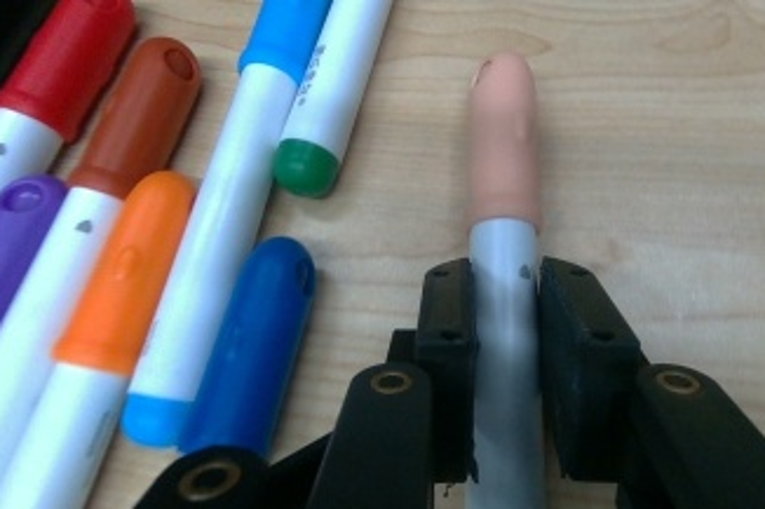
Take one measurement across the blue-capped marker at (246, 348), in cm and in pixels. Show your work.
Actual size ≈ 1.6 cm
Edges: (216, 338), (291, 365)
Size in the image = √((291 - 216)² + (365 - 338)²) = 80 px
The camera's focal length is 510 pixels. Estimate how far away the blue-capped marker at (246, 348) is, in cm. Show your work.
Depth = focal length × actual size / size in the image = 510 × 1.6 / 80 = 10.2 cm
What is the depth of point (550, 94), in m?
0.133
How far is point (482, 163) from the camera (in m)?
0.100
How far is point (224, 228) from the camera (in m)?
0.113
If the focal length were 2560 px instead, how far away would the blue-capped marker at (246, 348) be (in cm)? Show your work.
Depth = focal length × actual size / size in the image = 2560 × 1.6 / 80 = 51.2 cm
